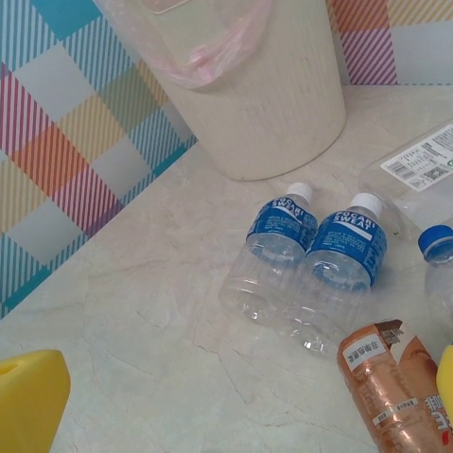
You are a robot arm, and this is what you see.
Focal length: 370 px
Q: If the image were flipped top to bottom before planning, on which side, left or right, would the blue-capped bottle at 444,250 appear?
A: right
Q: Suppose the image is mirrored so that its top and bottom trade places. Is the blue-capped bottle at 444,250 then on the right or left side?
A: right
Q: In a y-up frame laid over the photo, is the y component of the offset vector from the brown-labelled bottle at 388,377 toward the blue-capped bottle at 444,250 negative or positive?
A: positive
Q: If you stood opposite the camera facing the lens, which side is the brown-labelled bottle at 388,377 on, left or right?
A: left
